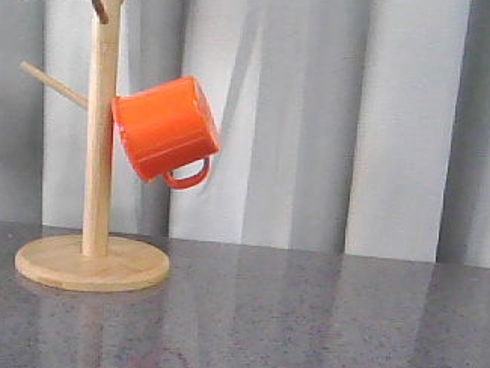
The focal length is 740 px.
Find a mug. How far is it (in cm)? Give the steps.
Location: (165, 122)
Endpoints: (126, 151), (213, 122)
Size in pixels = √((213 − 126)² + (151 − 122)²) = 92 px
Actual size ≈ 7.4 cm
Distance from the camera = focal length × actual size ÷ size in pixels = 740 × 7.4 ÷ 92 = 59.5 cm
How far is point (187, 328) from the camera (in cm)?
54.2
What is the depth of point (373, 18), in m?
0.711
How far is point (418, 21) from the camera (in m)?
0.693
